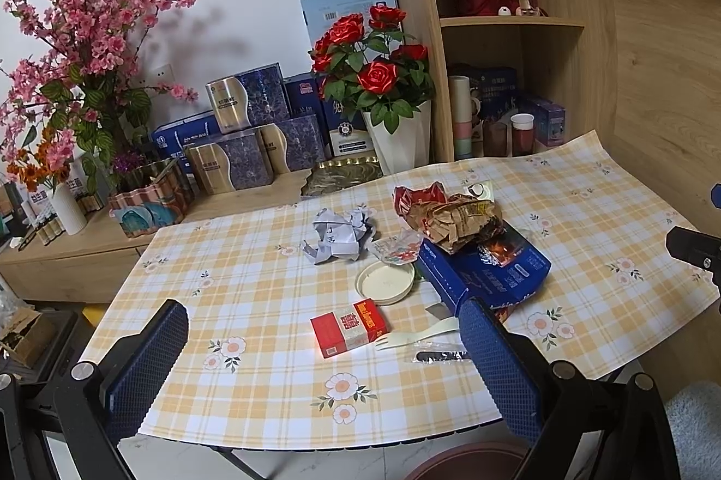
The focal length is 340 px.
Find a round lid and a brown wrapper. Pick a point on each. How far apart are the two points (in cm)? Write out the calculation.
Round lid: pixel (385, 283), depth ~ 49.2 cm
Brown wrapper: pixel (459, 218), depth ~ 39.1 cm
Offset across the image ~ 12.6 cm
Depth offset = 49.2 - 39.1 = 10.1 cm
Total distance = sqrt(offset across the image**2 + depth offset**2) = sqrt(12.6**2 + 10.1**2) = 16.1 cm
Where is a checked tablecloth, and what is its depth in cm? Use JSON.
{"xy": [241, 278], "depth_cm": 57.6}
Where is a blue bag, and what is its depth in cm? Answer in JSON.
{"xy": [484, 269], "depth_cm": 39.6}
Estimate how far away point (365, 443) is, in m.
0.285
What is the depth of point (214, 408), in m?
0.351
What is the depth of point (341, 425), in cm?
31.1
